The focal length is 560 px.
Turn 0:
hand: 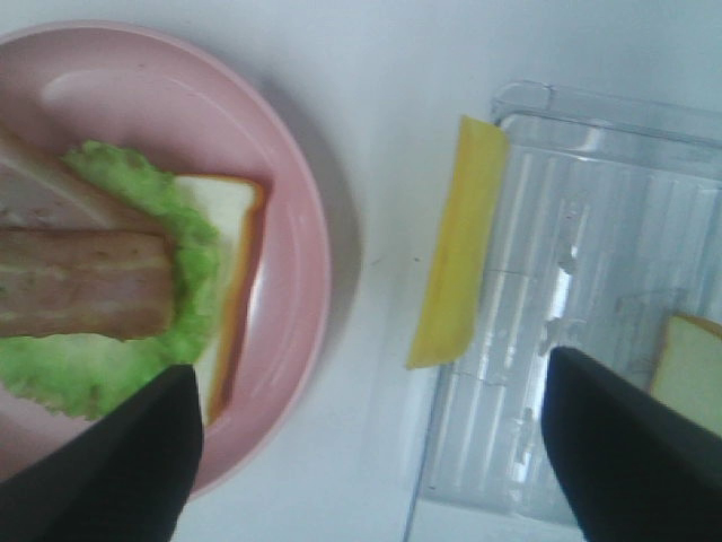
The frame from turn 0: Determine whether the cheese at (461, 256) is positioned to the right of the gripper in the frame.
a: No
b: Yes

b

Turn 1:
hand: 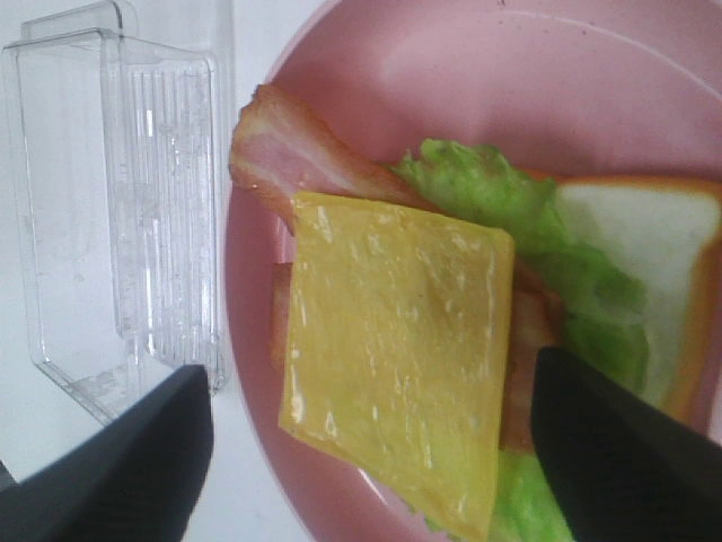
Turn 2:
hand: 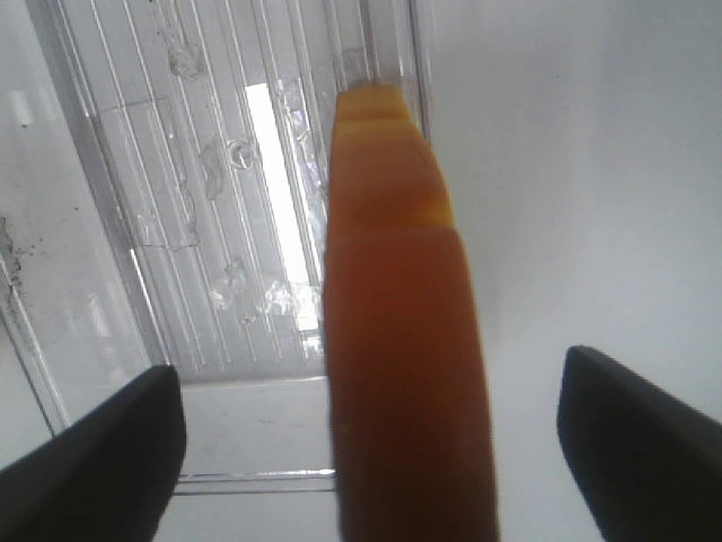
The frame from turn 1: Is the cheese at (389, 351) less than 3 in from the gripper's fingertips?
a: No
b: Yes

b

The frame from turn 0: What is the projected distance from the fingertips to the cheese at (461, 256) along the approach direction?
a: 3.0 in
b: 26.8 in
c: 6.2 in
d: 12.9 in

a

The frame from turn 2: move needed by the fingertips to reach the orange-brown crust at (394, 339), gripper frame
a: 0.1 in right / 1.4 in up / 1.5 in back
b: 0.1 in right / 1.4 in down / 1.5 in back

a

